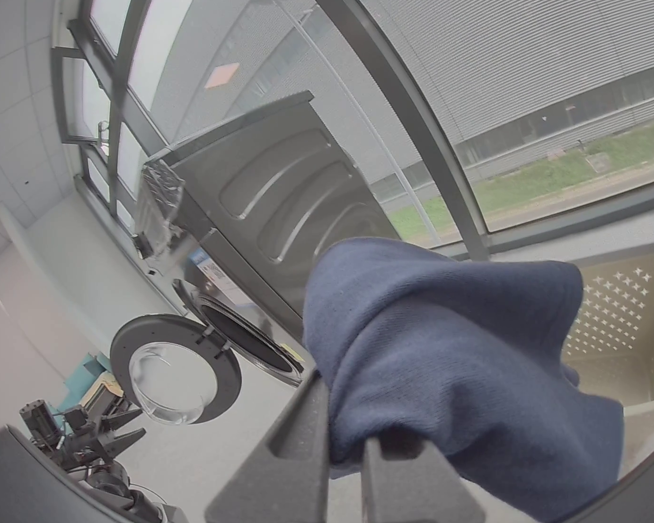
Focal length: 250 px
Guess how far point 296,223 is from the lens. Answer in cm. 39.2 centimeters
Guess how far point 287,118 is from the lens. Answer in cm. 41.5 centimeters
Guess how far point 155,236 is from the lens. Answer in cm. 34.0 centimeters
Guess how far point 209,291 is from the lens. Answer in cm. 40.6 centimeters
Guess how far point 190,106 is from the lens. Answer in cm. 112.3 centimeters
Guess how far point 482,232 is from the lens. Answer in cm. 81.6 centimeters
